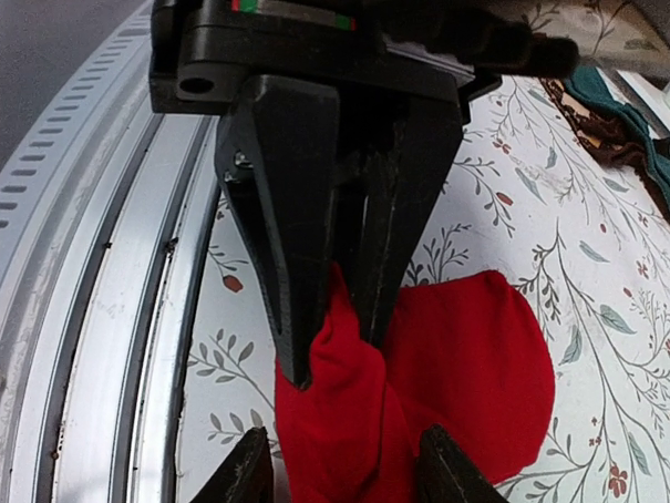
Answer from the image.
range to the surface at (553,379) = 13.2 centimeters
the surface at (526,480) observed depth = 11.6 centimeters
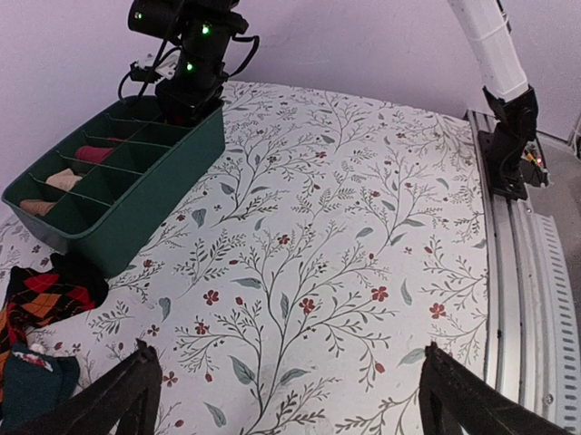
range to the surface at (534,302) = 26.1 centimeters
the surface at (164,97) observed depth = 38.1 centimeters
